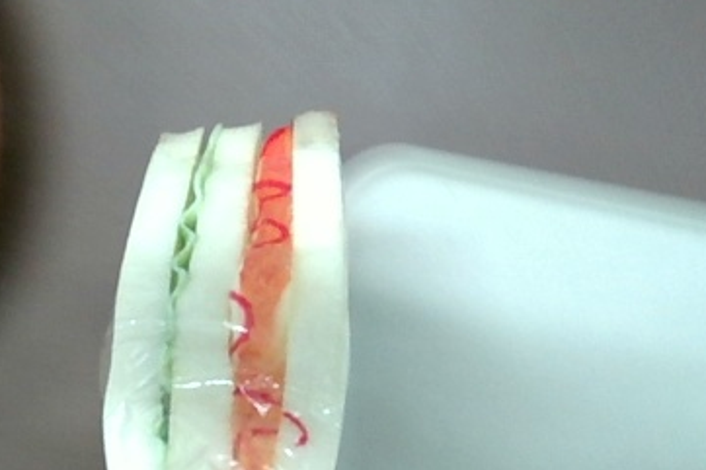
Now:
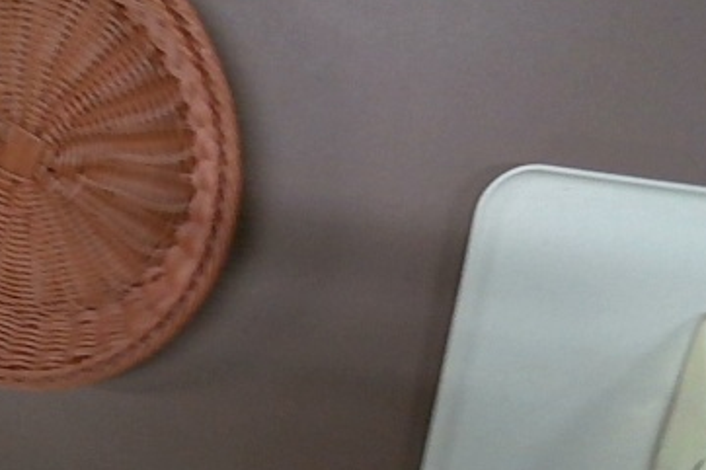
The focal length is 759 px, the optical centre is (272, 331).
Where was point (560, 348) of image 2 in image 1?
[440, 404]
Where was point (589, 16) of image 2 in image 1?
out of view
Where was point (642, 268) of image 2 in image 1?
[548, 302]
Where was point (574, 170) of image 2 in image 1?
[458, 163]
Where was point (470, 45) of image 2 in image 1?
out of view
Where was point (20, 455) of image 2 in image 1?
out of view
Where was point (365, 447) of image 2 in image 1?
out of view
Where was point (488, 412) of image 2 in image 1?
out of view
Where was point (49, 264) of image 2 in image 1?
out of view
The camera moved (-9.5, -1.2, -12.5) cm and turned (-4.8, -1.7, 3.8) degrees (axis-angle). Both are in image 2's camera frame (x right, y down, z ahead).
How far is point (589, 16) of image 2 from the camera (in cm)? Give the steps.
In image 1: out of view, so can't triangulate
Estimated depth ≈ 42.9 cm
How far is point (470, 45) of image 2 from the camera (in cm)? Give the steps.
In image 1: out of view, so can't triangulate
Estimated depth ≈ 44.3 cm
